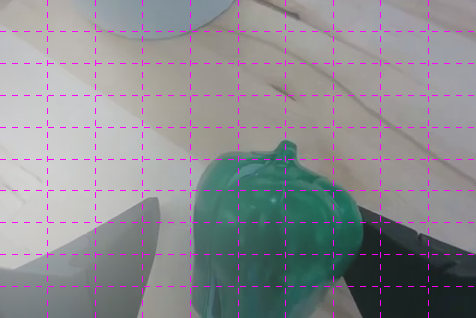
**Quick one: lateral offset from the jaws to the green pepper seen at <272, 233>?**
0.3 centimetres to the right

